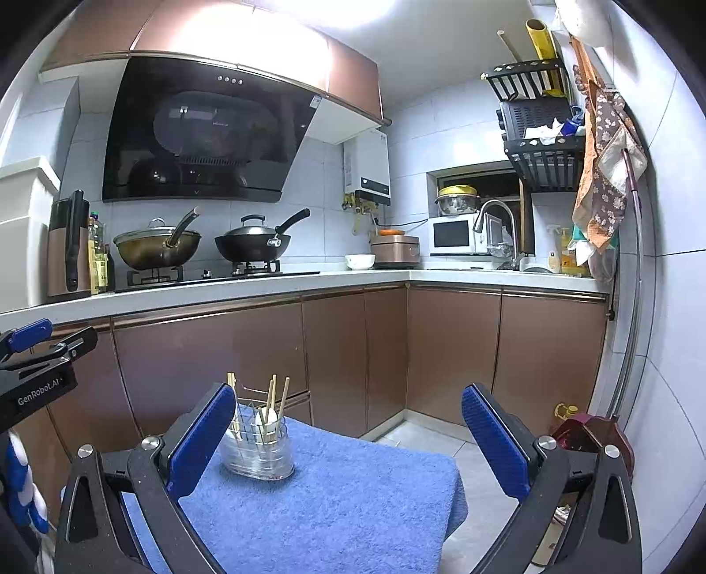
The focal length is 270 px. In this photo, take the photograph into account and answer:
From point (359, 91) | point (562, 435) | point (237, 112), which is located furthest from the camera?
point (359, 91)

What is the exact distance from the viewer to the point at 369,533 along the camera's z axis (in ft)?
0.971

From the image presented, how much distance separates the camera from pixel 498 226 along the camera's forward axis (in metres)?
1.424

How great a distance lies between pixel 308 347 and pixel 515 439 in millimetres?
841

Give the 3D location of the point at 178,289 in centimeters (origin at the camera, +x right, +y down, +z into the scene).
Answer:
(-41.6, -4.3, 57.1)

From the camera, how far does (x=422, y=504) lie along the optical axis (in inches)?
13.59

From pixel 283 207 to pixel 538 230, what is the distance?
1.439m

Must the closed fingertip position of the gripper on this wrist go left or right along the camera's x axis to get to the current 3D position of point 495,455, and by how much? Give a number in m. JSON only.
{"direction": "right", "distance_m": 0.053}

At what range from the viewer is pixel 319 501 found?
0.367m

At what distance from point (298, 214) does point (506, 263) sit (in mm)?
1184

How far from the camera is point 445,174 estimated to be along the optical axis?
1.657 metres

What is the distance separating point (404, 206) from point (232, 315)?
152.4cm

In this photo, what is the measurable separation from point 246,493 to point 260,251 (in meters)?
0.834

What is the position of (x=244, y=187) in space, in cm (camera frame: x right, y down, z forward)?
(-50.3, -57.5, 114.5)

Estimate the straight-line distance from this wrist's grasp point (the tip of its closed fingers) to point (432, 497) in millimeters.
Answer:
390

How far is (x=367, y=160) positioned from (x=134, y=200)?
4.573 feet

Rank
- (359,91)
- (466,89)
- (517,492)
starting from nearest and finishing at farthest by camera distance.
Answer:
(517,492), (359,91), (466,89)

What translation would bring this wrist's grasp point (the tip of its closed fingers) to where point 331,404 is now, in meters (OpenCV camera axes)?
(-0.069, 0.329, 0.851)

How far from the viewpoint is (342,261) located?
171.9 centimetres

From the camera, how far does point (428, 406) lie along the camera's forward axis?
4.152ft

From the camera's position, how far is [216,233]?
3.762 feet

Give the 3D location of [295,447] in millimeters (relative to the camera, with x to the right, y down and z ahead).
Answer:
(-115, 300, 521)

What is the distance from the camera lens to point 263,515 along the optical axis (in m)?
0.323

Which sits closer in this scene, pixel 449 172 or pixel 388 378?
pixel 388 378

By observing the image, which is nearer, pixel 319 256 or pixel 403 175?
pixel 319 256

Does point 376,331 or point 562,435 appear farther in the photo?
point 376,331

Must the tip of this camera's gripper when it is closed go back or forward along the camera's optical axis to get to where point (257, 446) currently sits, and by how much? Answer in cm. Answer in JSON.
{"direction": "forward", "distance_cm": 27.1}
